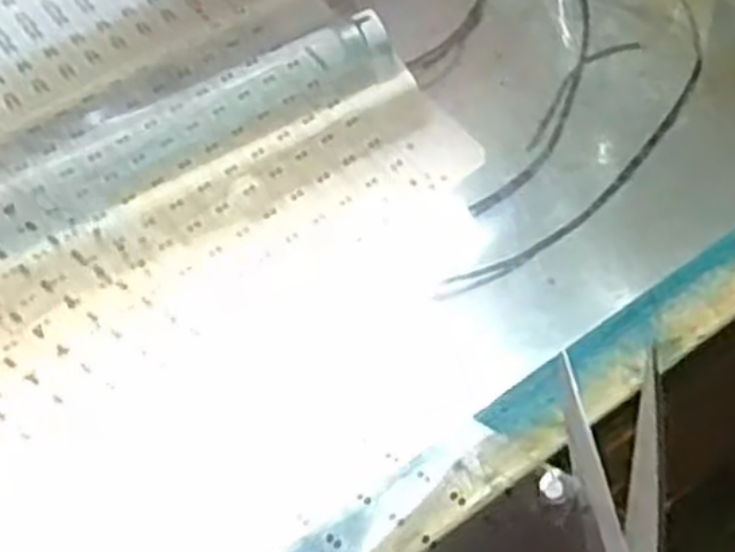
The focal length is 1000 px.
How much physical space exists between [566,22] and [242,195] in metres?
0.32

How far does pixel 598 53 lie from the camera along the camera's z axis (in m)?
0.56

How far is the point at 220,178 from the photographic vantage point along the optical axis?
336 millimetres

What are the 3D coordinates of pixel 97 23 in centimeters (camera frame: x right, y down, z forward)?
(-10.1, -9.6, 38.1)

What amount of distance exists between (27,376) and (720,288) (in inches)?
8.18

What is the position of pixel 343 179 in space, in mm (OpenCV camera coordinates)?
(-7, -32, 330)

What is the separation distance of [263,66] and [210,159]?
1.70 inches

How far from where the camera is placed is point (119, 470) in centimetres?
28.9

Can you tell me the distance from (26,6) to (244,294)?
16.4cm

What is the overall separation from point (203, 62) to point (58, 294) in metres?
0.10

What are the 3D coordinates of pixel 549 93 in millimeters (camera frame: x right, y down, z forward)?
(104, -104, 554)

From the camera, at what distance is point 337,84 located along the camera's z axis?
351 millimetres

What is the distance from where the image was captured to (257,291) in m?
0.31

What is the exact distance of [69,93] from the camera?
0.37m

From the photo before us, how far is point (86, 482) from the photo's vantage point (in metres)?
0.29

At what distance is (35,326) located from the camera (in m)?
0.32

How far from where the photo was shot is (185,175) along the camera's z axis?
339mm

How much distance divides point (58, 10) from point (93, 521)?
201 millimetres
